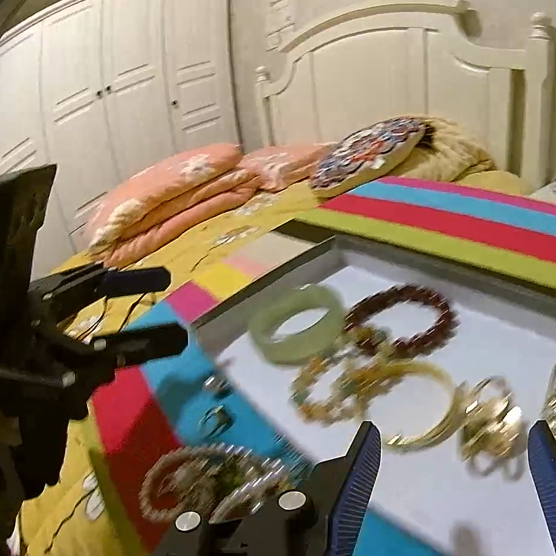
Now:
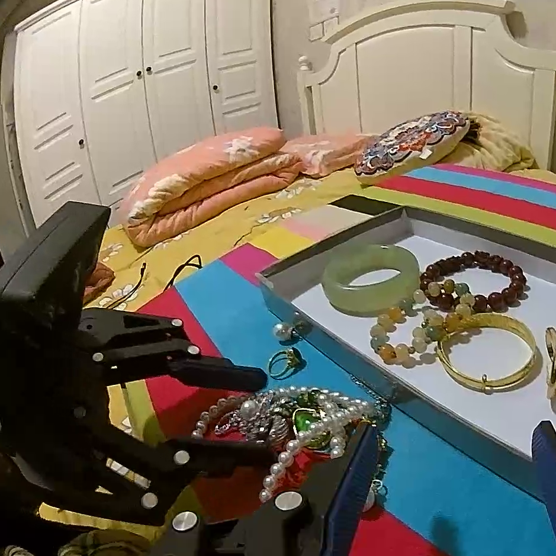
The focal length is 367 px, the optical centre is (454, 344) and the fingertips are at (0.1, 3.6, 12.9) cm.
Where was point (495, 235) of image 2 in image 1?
[427, 263]
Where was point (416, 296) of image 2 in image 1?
[337, 344]
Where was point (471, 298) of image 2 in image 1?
[388, 345]
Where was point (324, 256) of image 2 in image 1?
[252, 301]
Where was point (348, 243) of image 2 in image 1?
[278, 283]
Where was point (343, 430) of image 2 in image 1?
[264, 495]
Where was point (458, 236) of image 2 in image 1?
[388, 268]
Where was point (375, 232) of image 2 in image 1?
[305, 268]
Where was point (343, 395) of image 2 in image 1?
[265, 456]
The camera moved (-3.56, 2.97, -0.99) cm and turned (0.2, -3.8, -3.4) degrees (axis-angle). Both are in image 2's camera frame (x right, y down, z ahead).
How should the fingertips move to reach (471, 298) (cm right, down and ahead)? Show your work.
Match in image 1: (388, 345)
Lens distortion: small
Corrected for the turn = (388, 345) rotated by (-0.2, 3.8, 3.4) degrees = (413, 343)
Shift in x = 413 − 471 = -58 px
Pixels from centre = 413 − 454 = -41 px
Depth = (focal length × move right − pixels from centre × move ahead) ÷ shift = (367 × (-3.56) − (-41) × (-0.99)) ÷ (-58) = (-1306.52 − 40.59) ÷ (-58) = -1347.11 ÷ (-58) = 23.2 cm
Right of the camera = (x − centre x) × depth ÷ focal length = (471 − 454) × 23.2 ÷ 367 = 1.1 cm
Down from the camera = (y − centre y) × depth ÷ focal length = (298 − 344) × 23.2 ÷ 367 = -2.9 cm
From the fingertips = (right, down, depth) − fingertips = (1.1, -2.9, 23.2) − (0.1, 3.6, 12.9) = (1.0, -6.5, 10.3) cm
Between the fingers? no
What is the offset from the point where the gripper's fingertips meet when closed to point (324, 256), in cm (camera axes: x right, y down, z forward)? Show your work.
Match in image 1: (252, 301)
Lens distortion: too large to triangulate
Depth ≈ 29.5 cm
Right of the camera ≈ -11.2 cm
Down from the camera ≈ -7.5 cm
From the fingertips = (right, down, depth) − fingertips = (-11.2, -7.5, 29.5) − (0.1, 3.6, 12.9) = (-11.3, -11.1, 16.6) cm
Between the fingers? no
